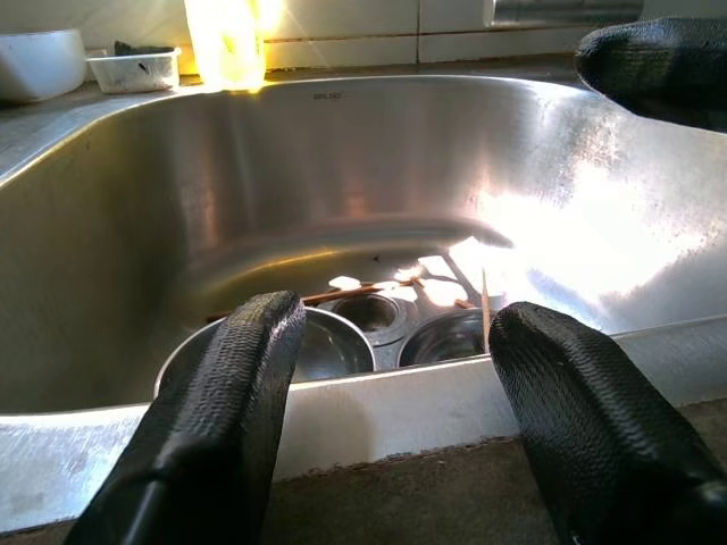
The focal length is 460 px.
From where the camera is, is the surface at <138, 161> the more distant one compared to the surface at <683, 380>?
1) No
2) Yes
2
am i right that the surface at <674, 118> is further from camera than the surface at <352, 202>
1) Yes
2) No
2
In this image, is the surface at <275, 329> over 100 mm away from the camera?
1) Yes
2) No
2
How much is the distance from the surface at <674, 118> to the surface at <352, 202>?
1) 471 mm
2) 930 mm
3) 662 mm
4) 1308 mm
1
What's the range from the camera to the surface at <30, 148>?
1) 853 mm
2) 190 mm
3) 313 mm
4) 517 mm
3
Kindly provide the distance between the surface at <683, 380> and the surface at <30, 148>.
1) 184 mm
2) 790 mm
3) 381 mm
3
